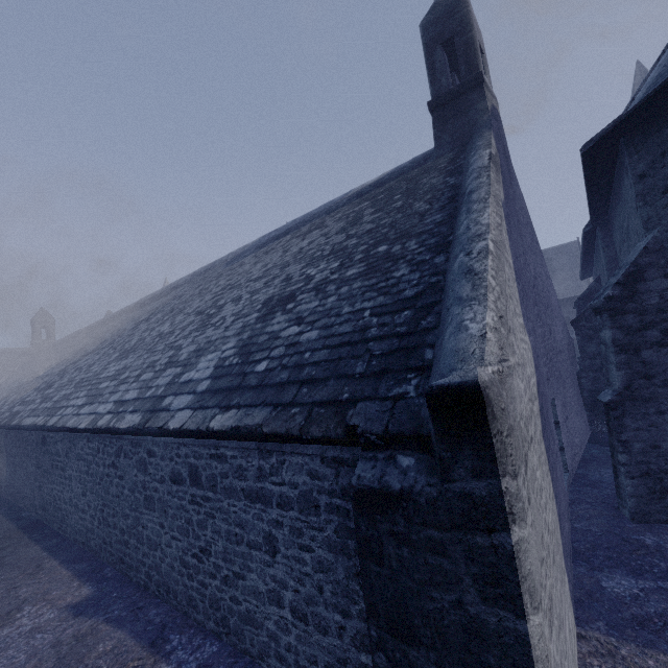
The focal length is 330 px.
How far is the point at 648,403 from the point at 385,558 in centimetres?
628

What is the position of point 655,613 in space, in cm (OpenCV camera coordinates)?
(393, 341, 407)

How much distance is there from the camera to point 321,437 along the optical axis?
3.24 metres

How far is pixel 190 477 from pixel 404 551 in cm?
371

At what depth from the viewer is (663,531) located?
18.5 ft

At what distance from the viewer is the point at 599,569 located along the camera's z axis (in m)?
4.95

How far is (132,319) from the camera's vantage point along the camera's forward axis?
1678 centimetres

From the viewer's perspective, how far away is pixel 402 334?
12.2 ft

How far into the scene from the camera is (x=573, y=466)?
8570 millimetres

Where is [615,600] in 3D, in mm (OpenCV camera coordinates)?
(3658, 3468, 4344)

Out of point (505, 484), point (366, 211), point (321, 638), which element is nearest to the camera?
point (505, 484)

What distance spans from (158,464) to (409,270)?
16.9 ft

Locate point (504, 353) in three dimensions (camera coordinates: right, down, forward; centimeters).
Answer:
(136, 15, 266)

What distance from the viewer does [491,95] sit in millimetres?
8086

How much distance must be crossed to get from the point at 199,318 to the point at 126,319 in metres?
12.1

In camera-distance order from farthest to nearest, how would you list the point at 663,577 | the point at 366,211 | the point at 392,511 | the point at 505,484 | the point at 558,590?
the point at 366,211
the point at 663,577
the point at 558,590
the point at 392,511
the point at 505,484

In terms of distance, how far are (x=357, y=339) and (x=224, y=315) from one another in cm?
479

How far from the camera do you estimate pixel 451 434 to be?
2271mm

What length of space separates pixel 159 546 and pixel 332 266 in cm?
574

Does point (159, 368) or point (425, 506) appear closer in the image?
point (425, 506)

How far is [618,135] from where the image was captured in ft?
22.0

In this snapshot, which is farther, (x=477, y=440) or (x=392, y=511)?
(x=392, y=511)

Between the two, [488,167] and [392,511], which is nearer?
[392,511]
